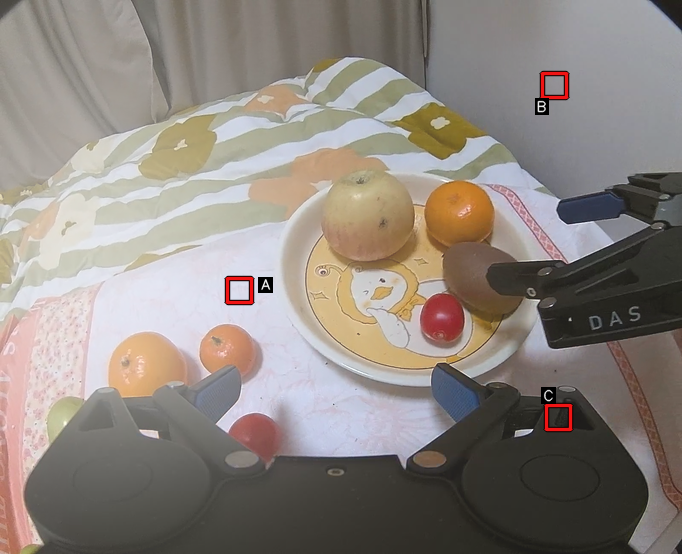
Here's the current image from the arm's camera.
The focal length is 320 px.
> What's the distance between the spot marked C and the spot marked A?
The distance is about 23.7cm.
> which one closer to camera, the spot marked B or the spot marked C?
The spot marked C is closest.
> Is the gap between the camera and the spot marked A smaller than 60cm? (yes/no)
Yes
